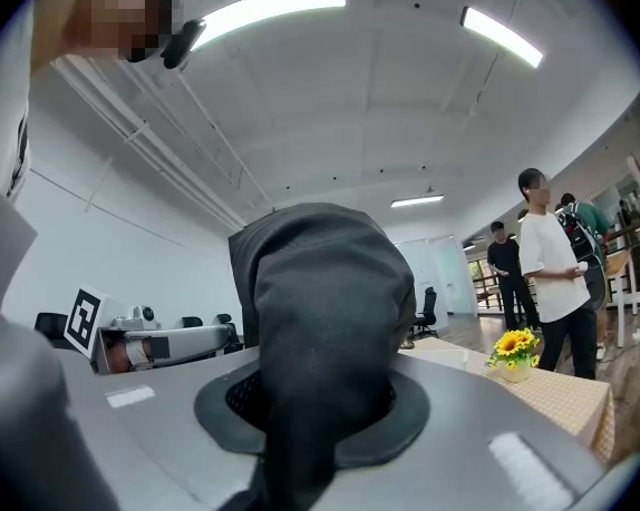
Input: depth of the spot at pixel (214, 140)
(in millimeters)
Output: It's roughly 1977 mm from the lens.
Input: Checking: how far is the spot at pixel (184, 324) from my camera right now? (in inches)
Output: It's roughly 64.4 in from the lens.
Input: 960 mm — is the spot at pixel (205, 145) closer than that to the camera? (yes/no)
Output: No.
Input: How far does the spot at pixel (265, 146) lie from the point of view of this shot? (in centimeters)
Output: Depth: 232.4 cm.
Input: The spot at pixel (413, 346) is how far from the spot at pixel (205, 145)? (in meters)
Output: Around 3.491 m, point to point.
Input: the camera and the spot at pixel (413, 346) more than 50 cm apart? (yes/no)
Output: Yes.
